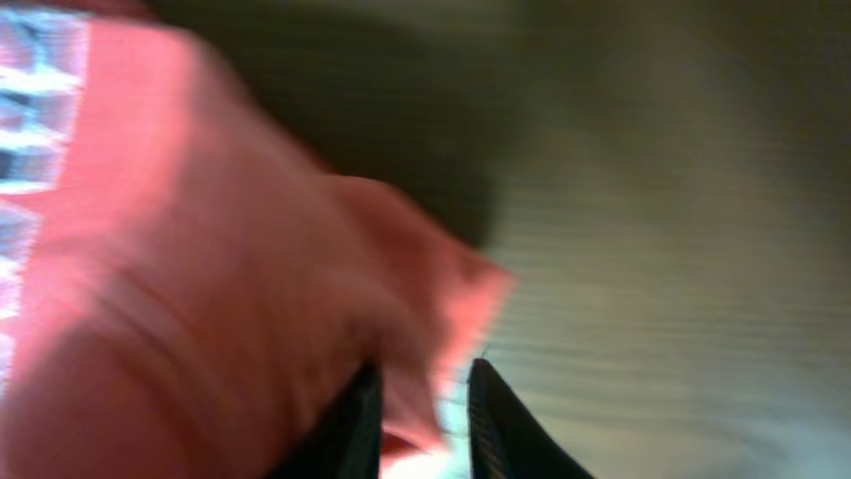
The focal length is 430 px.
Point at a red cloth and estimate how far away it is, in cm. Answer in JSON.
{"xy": [234, 272], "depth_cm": 14.1}
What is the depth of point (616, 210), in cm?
15.0
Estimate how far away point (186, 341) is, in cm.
13.8
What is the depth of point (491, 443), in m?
0.07
